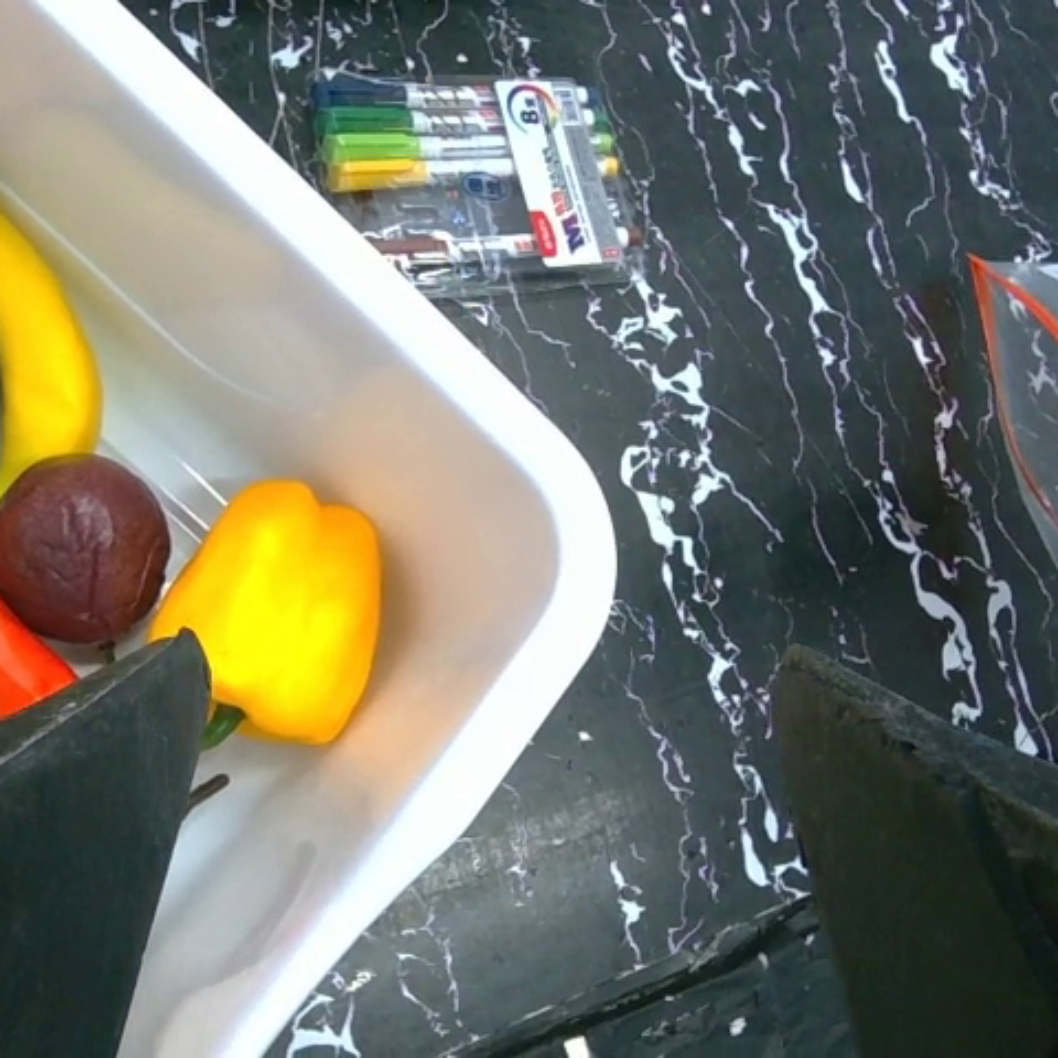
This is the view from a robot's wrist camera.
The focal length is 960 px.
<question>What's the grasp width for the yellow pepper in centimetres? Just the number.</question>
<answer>7</answer>
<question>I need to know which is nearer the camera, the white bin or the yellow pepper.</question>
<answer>white bin</answer>
